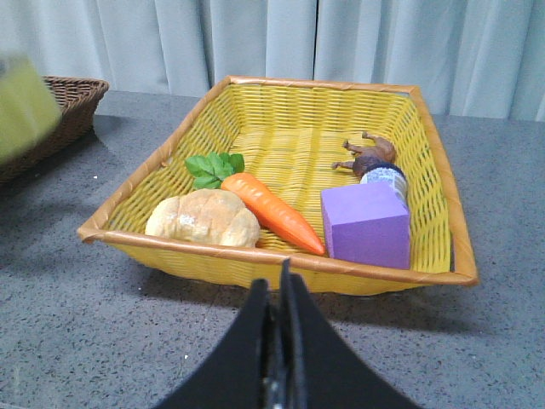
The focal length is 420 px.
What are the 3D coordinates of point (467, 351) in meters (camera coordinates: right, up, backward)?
(0.145, -0.115, -0.311)

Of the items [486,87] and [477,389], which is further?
[486,87]

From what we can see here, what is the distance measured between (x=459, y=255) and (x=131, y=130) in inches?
20.43

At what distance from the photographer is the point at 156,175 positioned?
1.401ft

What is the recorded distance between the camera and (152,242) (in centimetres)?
30.6

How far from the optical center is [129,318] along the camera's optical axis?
0.334m

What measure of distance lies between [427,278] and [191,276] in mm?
185

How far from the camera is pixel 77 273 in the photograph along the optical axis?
0.379m

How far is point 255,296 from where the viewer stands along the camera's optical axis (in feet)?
0.324

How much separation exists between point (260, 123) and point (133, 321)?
0.379m

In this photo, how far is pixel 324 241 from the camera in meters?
0.392

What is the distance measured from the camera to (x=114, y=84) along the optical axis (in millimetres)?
836

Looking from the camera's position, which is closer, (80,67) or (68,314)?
(68,314)

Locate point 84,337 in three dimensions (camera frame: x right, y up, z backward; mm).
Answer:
(-139, -108, -318)

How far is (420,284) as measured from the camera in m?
0.294

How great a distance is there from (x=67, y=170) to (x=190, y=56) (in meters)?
0.335

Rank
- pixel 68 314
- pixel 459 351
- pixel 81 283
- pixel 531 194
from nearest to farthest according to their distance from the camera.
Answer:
pixel 459 351 < pixel 68 314 < pixel 81 283 < pixel 531 194
